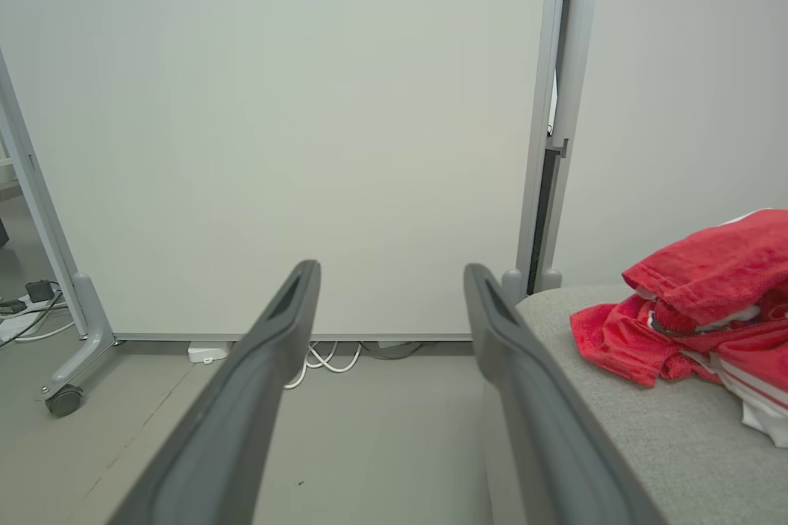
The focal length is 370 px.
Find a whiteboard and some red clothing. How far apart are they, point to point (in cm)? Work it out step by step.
Whiteboard: pixel (273, 127), depth ~ 65.7 cm
Red clothing: pixel (780, 261), depth ~ 23.4 cm
Difference in the image plane ~ 53.4 cm
Depth difference = 65.7 - 23.4 = 42.3 cm
Straight-line distance = sqrt(difference in the image plane**2 + depth difference**2) = sqrt(53.4**2 + 42.3**2) = 68.1 cm
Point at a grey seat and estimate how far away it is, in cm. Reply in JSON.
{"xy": [714, 471], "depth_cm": 22.7}
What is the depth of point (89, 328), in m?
0.842
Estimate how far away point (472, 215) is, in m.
0.712
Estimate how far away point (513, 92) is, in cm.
61.6
